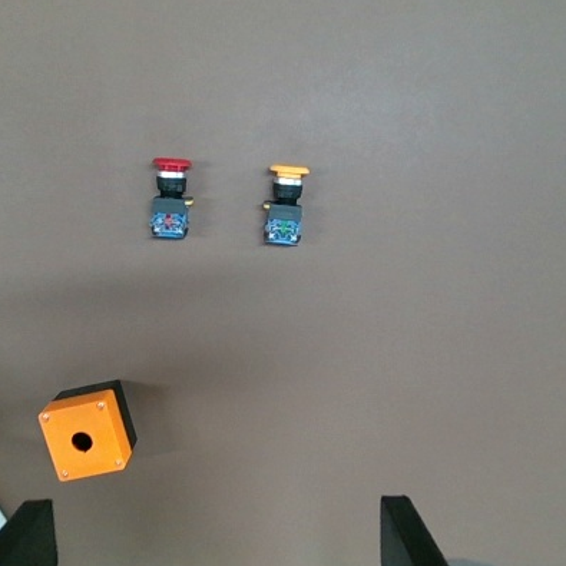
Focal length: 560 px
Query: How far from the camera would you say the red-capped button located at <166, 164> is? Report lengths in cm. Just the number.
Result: 53.8
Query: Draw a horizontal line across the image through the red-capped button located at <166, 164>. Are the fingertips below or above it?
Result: below
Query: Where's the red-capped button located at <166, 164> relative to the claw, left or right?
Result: left
